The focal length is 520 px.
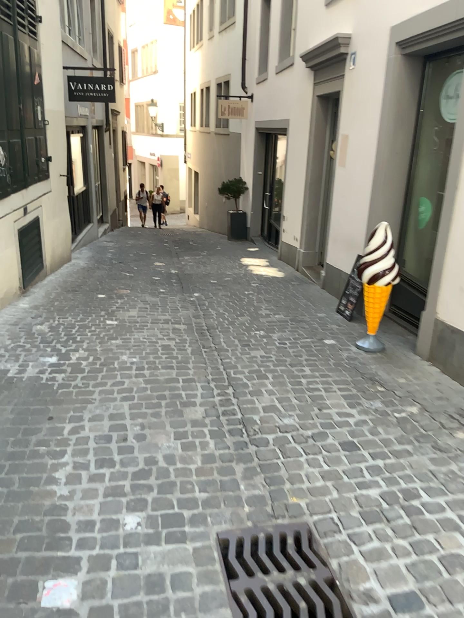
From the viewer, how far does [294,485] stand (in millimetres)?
2236

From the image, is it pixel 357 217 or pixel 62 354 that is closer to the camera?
pixel 62 354

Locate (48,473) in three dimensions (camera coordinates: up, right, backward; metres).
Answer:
(-0.73, -0.81, -2.26)

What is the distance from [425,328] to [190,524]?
236cm

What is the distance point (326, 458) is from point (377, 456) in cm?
24

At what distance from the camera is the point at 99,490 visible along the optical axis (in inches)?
85.2

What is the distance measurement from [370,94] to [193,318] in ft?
8.49

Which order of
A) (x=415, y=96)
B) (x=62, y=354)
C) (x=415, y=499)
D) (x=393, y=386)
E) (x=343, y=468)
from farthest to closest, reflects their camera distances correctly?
(x=415, y=96), (x=62, y=354), (x=393, y=386), (x=343, y=468), (x=415, y=499)

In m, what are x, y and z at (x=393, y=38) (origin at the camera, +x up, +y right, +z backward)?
(2.12, 1.27, -4.07)

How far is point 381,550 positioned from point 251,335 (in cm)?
245

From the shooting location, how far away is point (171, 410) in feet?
9.33

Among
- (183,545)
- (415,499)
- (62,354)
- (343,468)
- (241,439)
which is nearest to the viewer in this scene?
(183,545)

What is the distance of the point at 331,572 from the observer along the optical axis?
180cm

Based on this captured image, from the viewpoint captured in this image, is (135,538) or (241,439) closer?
(135,538)

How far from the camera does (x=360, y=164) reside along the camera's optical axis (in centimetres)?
489

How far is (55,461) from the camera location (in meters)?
2.35

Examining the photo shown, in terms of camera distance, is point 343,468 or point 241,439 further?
point 241,439

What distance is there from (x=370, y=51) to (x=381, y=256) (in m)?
2.16

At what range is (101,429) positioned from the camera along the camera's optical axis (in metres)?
2.62

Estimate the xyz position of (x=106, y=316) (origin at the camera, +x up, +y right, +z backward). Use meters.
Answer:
(-0.08, -1.14, -4.64)

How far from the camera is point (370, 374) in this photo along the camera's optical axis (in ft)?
11.1

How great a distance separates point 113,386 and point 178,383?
393 mm

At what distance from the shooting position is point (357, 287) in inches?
189
